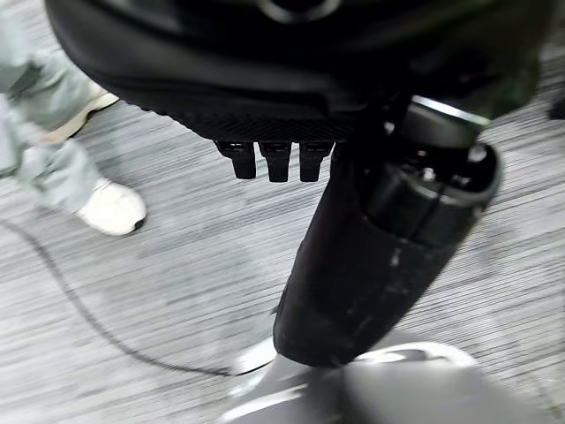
> Find the distance between the point at x=365, y=102 and the camera. Use inches. Round it.
2 inches
> Can you tell how far the point at x=462, y=79 is from the camera?
A: 3 inches
B: 2 inches
B: 2 inches
> Let me know the depth of the point at x=184, y=142.
A: 42 inches
B: 27 inches
C: 18 inches
B: 27 inches
> Are the camera and the point at x=205, y=233 separated by more than 20 inches?
A: Yes
B: No
A: Yes
> Which of these is closer to the viewer: the point at x=22, y=259 or the point at x=484, y=96?
A: the point at x=484, y=96
B: the point at x=22, y=259
A: the point at x=484, y=96
